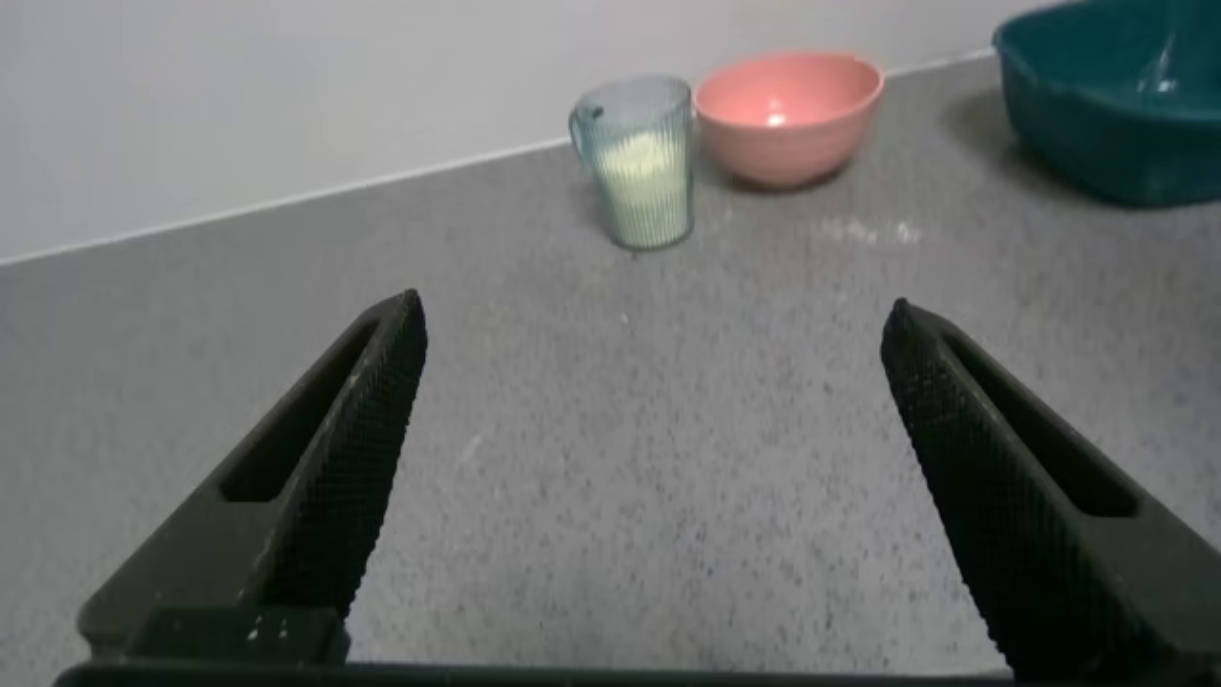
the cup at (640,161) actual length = 13.0 centimeters
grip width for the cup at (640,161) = 8.1 centimeters
